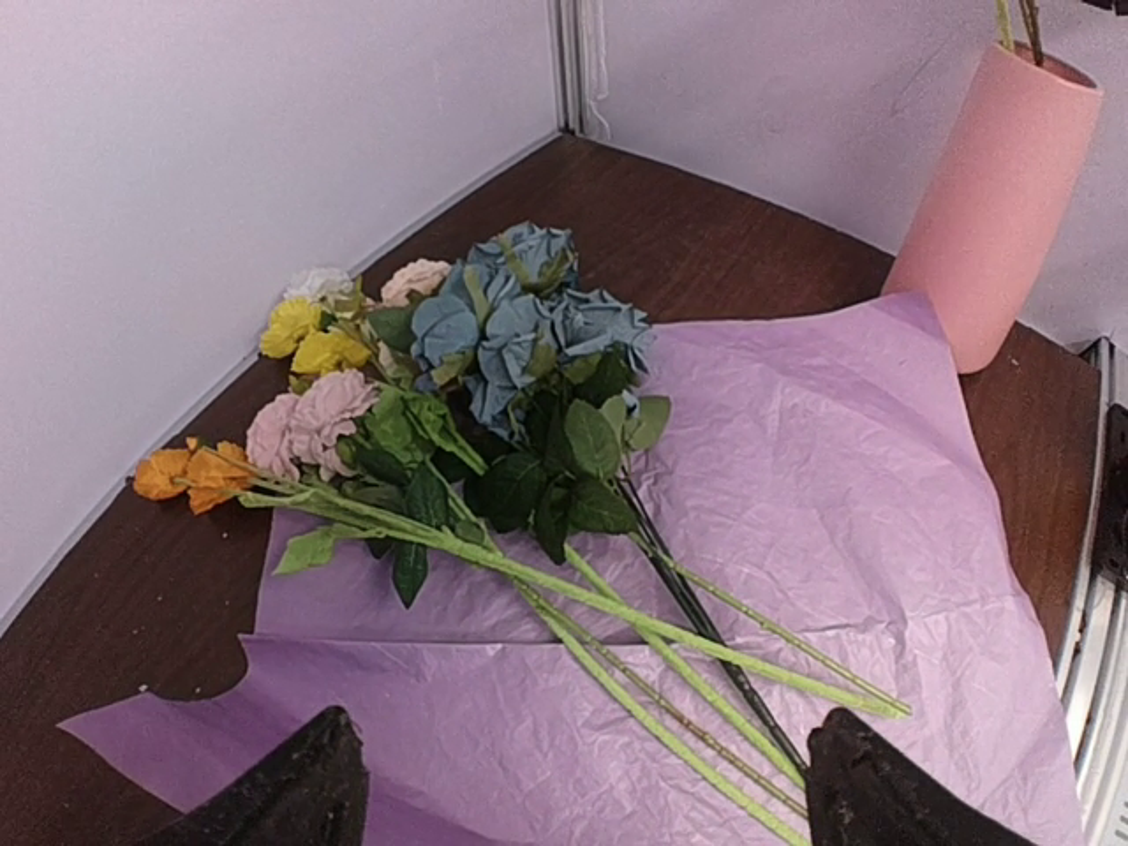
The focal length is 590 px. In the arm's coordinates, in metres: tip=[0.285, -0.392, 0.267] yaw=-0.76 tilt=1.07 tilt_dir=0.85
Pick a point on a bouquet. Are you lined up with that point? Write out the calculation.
Bouquet: pixel (464, 356)
Where the gripper would land if lowered straight down: (611, 798)
Error right in the image ≈ -0.083 m
Error up in the image ≈ 0.240 m
Image right, in the arm's axes = (cos(yaw), sin(yaw)) = (cos(-0.76), sin(-0.76)) = (0.725, -0.689)
Image up, in the arm's axes = (-sin(yaw), cos(yaw)) = (0.689, 0.725)
Move = error right * image right + error up * image up = -0.083 * (0.725, -0.689) + 0.240 * (0.689, 0.725) = (0.105, 0.231) m
New position = tip + move = (0.285, -0.392) + (0.105, 0.231) = (0.390, -0.161) m
Length of the move = sqrt(0.105^2 + 0.231^2) = 0.254 m
Lined up (within 0.02 m)? 0.254 >= 0.02, so no
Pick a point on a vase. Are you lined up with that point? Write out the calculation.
Vase: pixel (996, 198)
Where the gripper would land if lowered straight down: (611, 798)
Error right in the image ≈ 0.282 m
Error up in the image ≈ 0.315 m
Image right, in the arm's axes = (cos(yaw), sin(yaw)) = (cos(-0.76), sin(-0.76)) = (0.725, -0.689)
Image up, in the arm's axes = (-sin(yaw), cos(yaw)) = (0.689, 0.725)
Move = error right * image right + error up * image up = 0.282 * (0.725, -0.689) + 0.315 * (0.689, 0.725) = (0.421, 0.034) m
New position = tip + move = (0.285, -0.392) + (0.421, 0.034) = (0.706, -0.358) m
Length of the move = sqrt(0.421^2 + 0.034^2) = 0.422 m
Lined up (within 0.02 m)? 0.422 >= 0.02, so no
